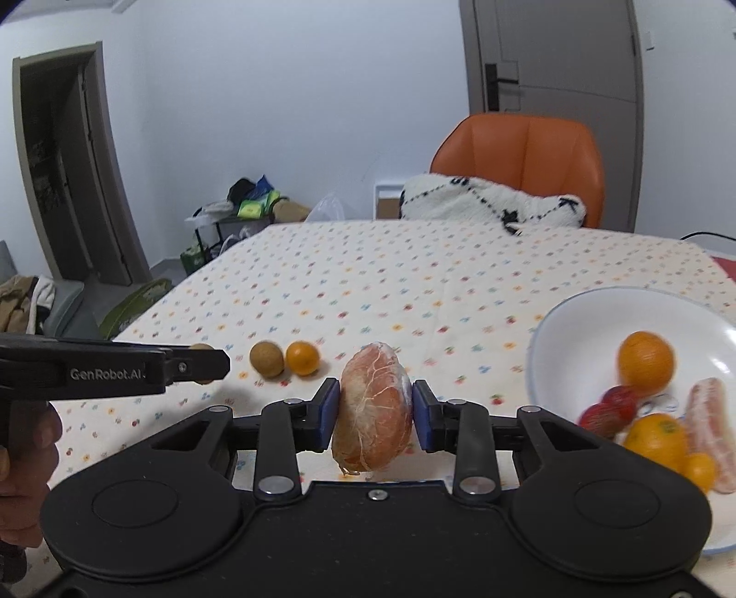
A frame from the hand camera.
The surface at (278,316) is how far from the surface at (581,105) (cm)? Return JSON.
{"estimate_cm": 165}
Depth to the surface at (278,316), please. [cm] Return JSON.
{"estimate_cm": 31}
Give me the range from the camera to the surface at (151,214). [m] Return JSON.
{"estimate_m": 2.20}
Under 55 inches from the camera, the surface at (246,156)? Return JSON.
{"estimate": false}
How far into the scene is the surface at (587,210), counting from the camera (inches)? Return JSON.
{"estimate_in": 26}
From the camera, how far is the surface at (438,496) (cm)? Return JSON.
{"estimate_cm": 6}
